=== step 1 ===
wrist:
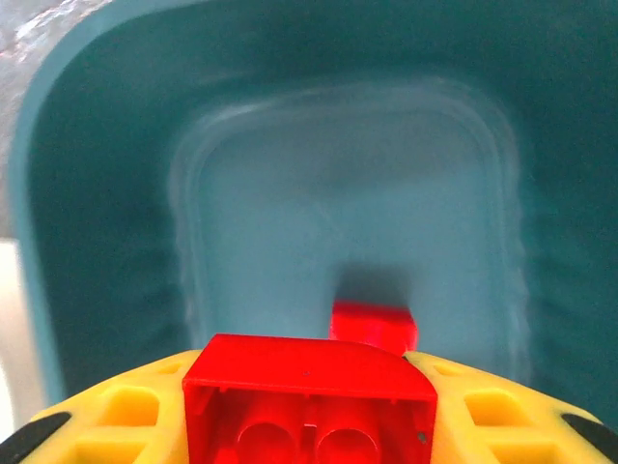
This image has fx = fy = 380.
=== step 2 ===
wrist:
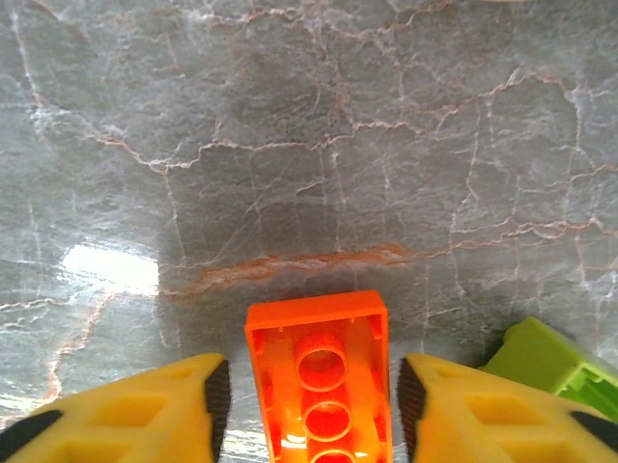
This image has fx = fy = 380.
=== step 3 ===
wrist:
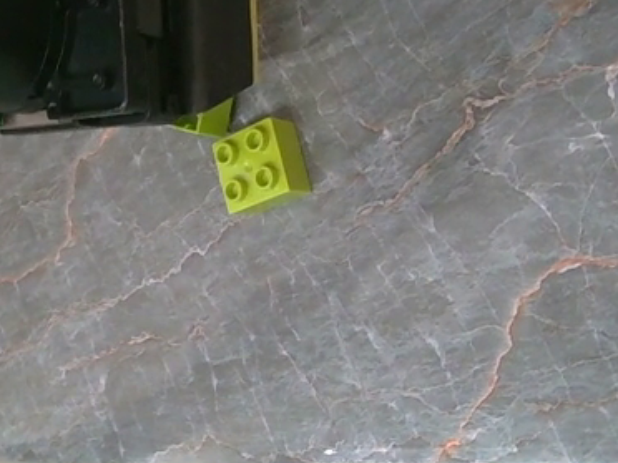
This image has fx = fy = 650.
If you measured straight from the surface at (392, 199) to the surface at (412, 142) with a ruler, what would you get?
0.024 metres
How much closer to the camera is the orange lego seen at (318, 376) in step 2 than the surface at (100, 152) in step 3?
0.257 metres
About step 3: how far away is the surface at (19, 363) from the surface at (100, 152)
0.142 metres
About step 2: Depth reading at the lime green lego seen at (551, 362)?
0.086 metres
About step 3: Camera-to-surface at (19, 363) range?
0.380 metres
